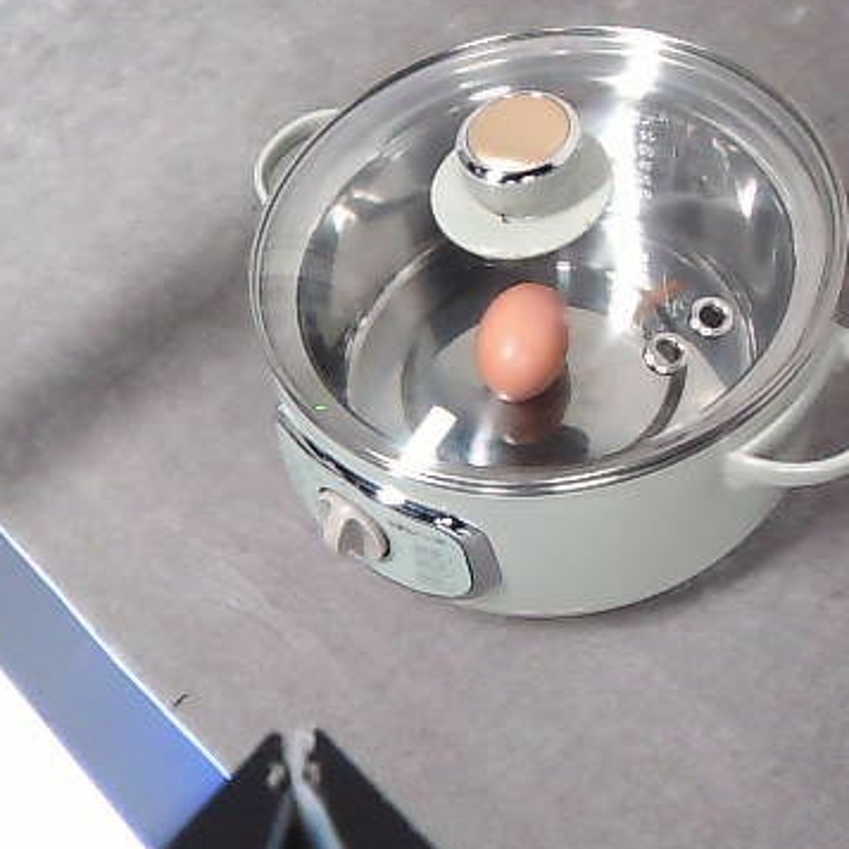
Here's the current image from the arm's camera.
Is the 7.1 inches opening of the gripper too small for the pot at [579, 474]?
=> yep
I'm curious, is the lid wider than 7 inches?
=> yep
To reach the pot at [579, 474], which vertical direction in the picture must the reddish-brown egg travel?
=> down
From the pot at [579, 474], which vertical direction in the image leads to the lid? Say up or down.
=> up
